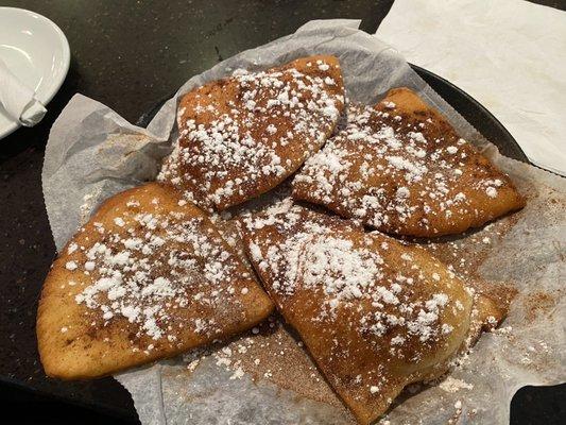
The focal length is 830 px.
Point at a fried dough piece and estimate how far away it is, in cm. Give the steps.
Pixel: (141, 287)
Endpoints: (37, 329), (235, 253)
Size in pixels = √((235 - 37)² + (329 - 253)²) = 212 px
Actual size ≈ 9.5 cm
Distance = focal length × actual size / size in pixels = 830 × 9.5 / 212 = 37.2 cm
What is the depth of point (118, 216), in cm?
39.2
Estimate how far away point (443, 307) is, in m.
0.35
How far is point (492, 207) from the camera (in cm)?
38.3
